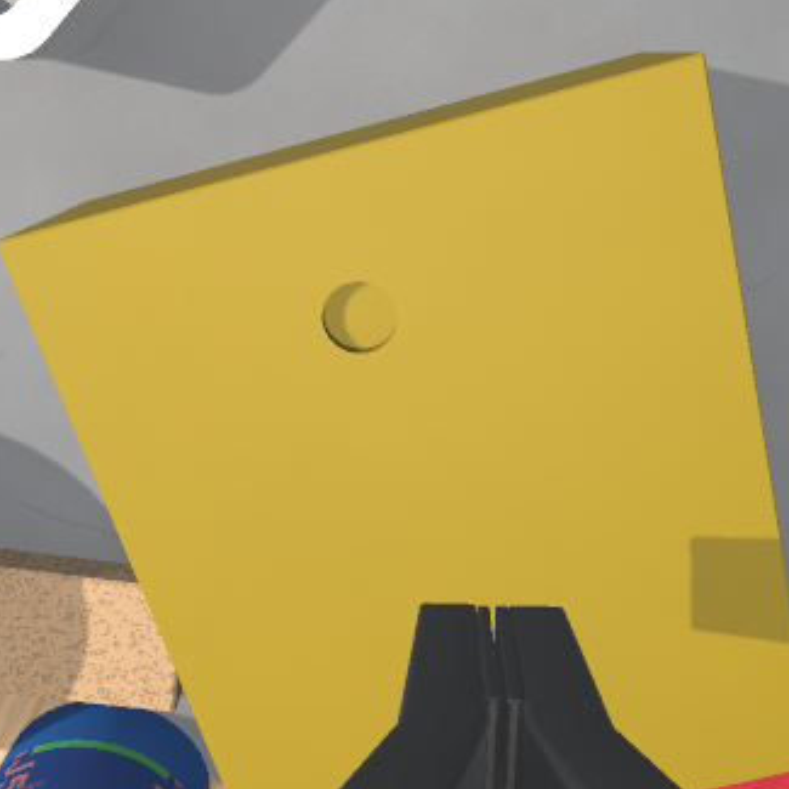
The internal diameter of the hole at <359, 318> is 0.013 meters.
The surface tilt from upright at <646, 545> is 90 degrees.
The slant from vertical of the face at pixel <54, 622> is 90 degrees.
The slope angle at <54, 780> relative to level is 90 degrees.
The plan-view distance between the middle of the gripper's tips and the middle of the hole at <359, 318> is 0.046 meters.
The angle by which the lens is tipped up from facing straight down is 20 degrees.
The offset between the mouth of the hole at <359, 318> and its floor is 0.003 meters.
